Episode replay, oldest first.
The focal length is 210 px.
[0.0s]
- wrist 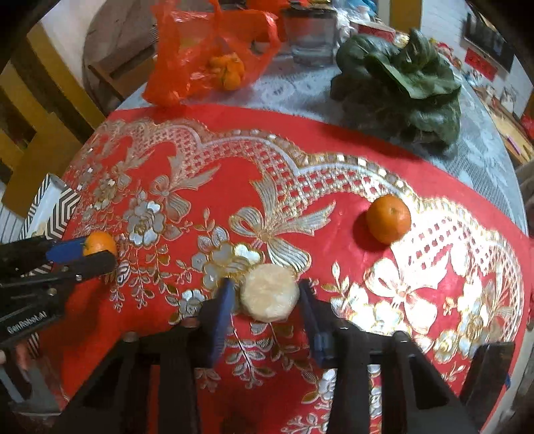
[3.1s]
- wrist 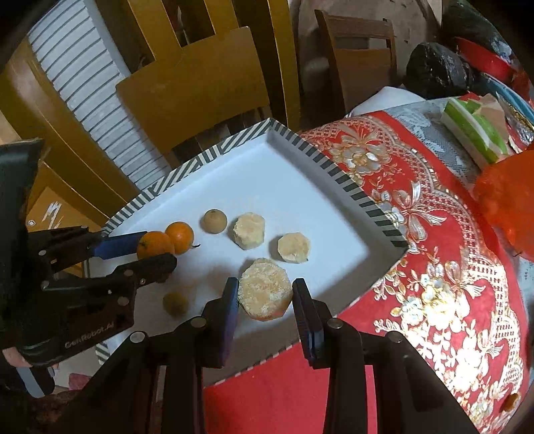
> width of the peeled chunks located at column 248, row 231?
3.3 centimetres
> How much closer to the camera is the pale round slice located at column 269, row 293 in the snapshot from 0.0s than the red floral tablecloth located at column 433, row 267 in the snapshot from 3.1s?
4.9 centimetres
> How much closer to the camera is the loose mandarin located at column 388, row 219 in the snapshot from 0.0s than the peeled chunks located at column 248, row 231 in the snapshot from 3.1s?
8.3 centimetres
